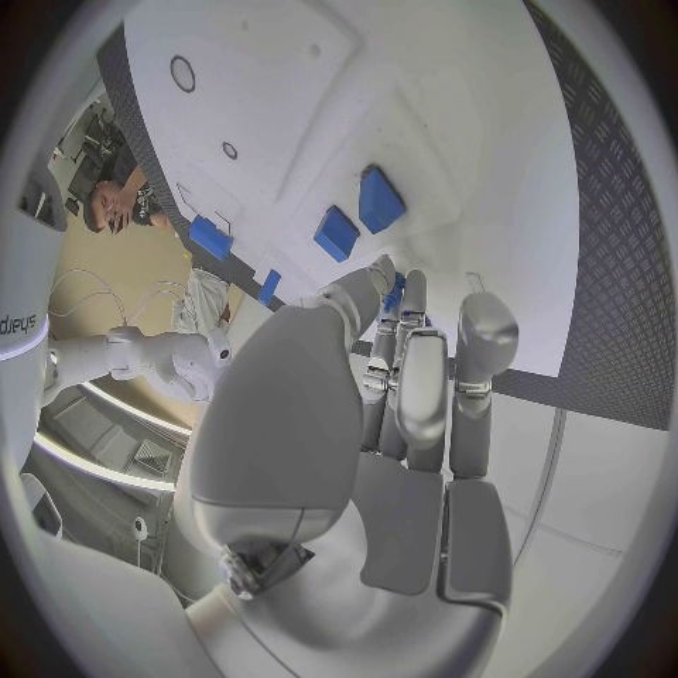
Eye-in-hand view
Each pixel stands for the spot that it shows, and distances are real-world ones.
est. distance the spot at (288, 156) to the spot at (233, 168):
5.9 centimetres
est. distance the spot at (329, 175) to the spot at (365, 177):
2.0 centimetres
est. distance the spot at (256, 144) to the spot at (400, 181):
8.1 centimetres
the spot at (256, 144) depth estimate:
8.1 centimetres
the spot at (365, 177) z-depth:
7.5 centimetres
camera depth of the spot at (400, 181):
7.0 centimetres
